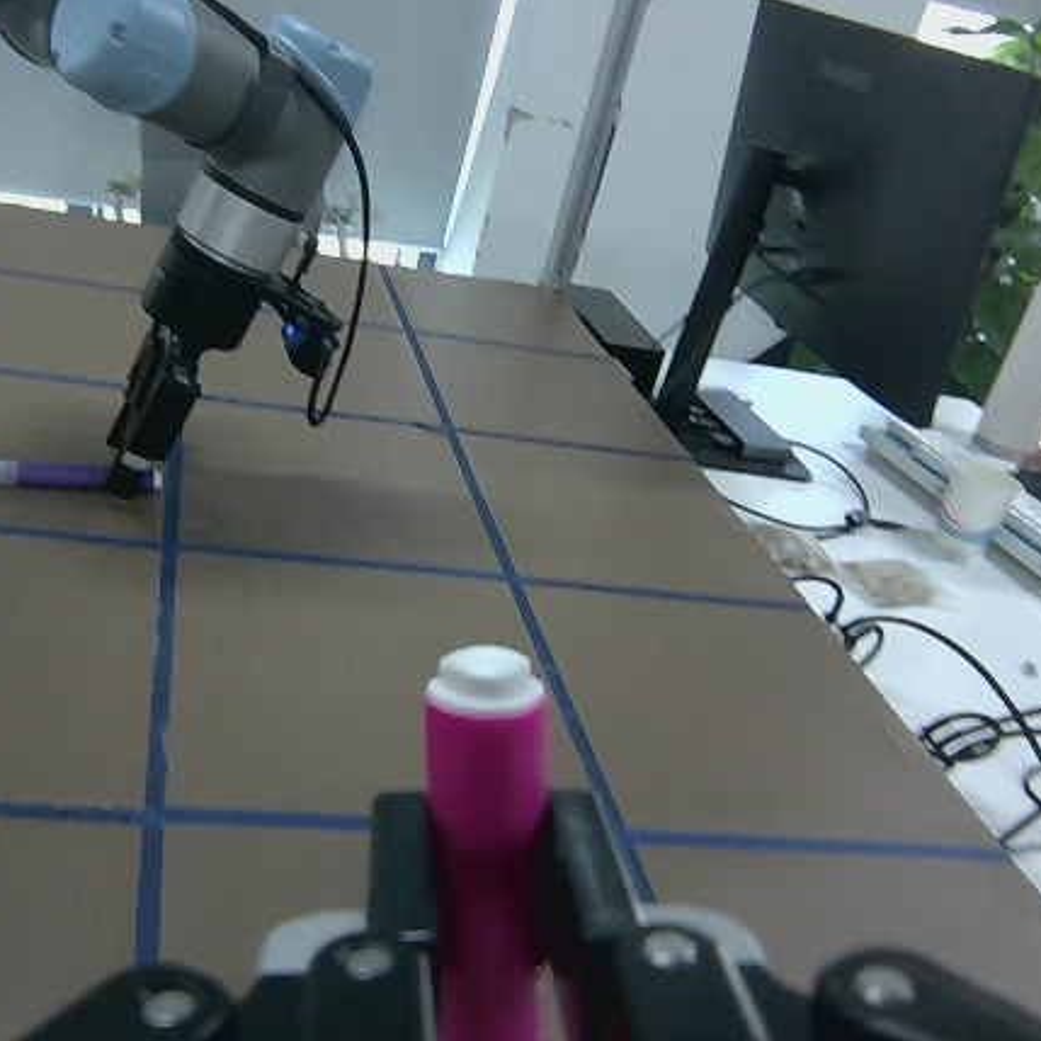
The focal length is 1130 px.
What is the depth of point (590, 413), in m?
1.110
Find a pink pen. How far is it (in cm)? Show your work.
Pixel: (486, 709)
Opposite edges: (433, 844), (535, 844)
Size in the image = 535 - 433 = 102 px
Actual size ≈ 1.3 cm
Depth = focal length · actual size / size in the image = 1130 · 1.3 / 102 = 14.4 cm
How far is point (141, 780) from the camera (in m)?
0.553
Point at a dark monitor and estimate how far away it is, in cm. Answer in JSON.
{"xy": [874, 144], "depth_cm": 110.0}
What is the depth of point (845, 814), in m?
0.641
